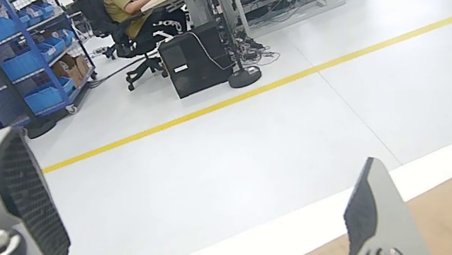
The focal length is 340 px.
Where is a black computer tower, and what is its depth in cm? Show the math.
Position in the image: (198, 62)
Endpoints: (168, 73), (225, 47)
Size in the image = √((225 - 168)² + (73 - 47)²) = 63 px
Actual size ≈ 48.7 cm
Distance from the camera = focal length · actual size / size in the image = 340 · 48.7 / 63 = 262.8 cm
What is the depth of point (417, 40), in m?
2.06
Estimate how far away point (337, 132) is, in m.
1.64
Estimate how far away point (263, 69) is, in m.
2.63
